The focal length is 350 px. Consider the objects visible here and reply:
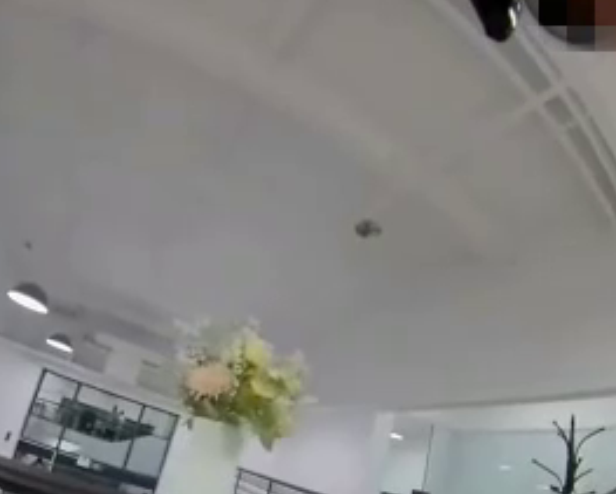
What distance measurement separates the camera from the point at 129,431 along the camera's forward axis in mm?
5225

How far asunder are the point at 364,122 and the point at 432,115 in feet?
1.60

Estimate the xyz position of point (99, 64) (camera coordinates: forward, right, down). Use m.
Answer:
(2.546, -1.553, -1.533)

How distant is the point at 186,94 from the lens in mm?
2745

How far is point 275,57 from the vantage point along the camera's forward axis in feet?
8.13

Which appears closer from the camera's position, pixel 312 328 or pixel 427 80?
pixel 427 80

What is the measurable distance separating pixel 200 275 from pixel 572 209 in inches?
157.26

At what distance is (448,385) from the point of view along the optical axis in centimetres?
316.2

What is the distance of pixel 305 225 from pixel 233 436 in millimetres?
3262

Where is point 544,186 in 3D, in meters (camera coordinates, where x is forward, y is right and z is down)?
(2.714, 1.874, -0.575)

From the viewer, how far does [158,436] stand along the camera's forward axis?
545.5 cm

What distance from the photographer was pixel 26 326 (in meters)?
5.15

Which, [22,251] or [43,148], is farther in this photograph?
[22,251]

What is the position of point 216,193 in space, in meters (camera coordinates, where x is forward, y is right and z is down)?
(3.453, -0.864, -0.541)

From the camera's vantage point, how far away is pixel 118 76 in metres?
2.62

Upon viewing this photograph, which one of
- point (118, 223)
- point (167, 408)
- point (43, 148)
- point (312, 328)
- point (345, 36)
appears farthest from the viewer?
point (167, 408)

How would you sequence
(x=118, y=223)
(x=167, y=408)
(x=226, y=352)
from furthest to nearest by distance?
(x=167, y=408)
(x=118, y=223)
(x=226, y=352)

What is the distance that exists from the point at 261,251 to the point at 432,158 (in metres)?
2.00

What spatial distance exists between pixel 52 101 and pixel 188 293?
2.87 m

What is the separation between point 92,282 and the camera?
4.69 meters

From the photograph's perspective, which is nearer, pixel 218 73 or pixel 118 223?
pixel 218 73

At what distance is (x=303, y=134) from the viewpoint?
2897 mm

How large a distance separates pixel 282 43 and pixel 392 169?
1.26 metres
